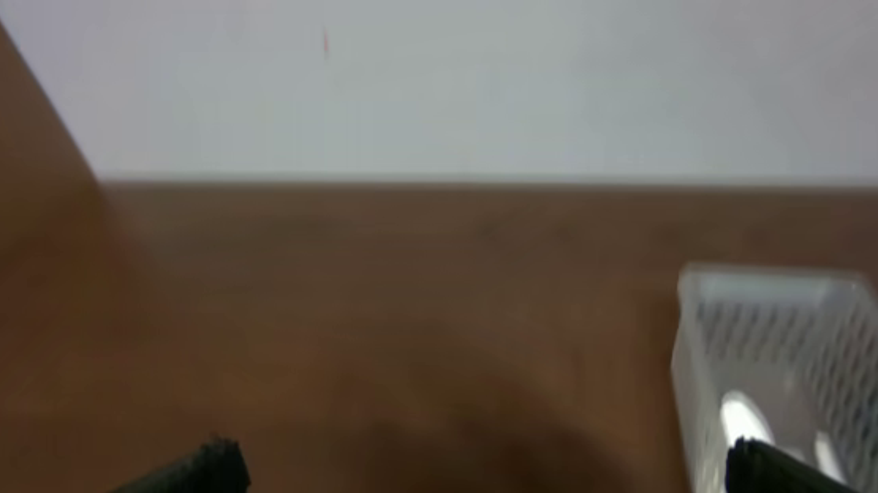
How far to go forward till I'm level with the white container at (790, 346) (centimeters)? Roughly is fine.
Approx. 27 cm
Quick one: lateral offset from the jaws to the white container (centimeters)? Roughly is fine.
24 cm to the right
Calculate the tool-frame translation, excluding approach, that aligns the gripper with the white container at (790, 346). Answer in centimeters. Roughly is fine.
24 cm to the right; 15 cm down
